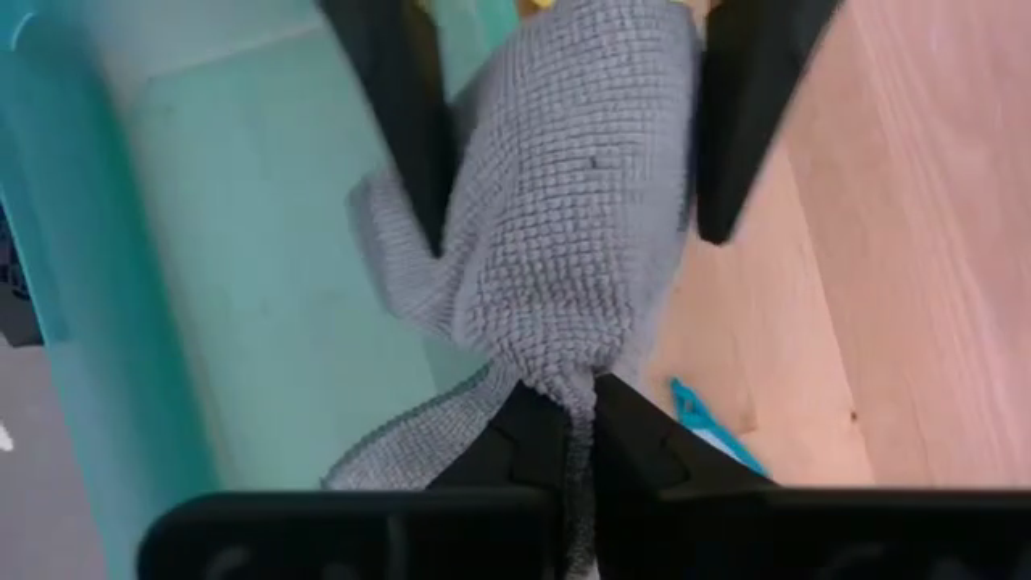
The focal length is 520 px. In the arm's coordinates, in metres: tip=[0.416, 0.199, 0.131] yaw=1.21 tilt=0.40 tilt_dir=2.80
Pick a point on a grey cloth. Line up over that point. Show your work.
Grey cloth: at (542, 290)
Where the gripper would land: (545, 352)
Offset right in the picture ~ -0.006 m
Offset up in the picture ~ 0.018 m
Picture right, in the arm's axes = (cos(yaw), sin(yaw)) = (cos(1.21), sin(1.21)) = (0.353, 0.936)
Picture up, in the arm's axes = (-sin(yaw), cos(yaw)) = (-0.936, 0.353)
Move = offset right * picture right + offset up * picture up = -0.006 * (0.353, 0.936) + 0.018 * (-0.936, 0.353) = (-0.019, 0.001) m
Target = tip + move = (0.416, 0.199) + (-0.019, 0.001) = (0.397, 0.200) m
Length of the move = sqrt((-0.019)**2 + 0.001**2) = 0.019 m
Lined up already (within 0.02 m)? 0.019 < 0.02, so yes
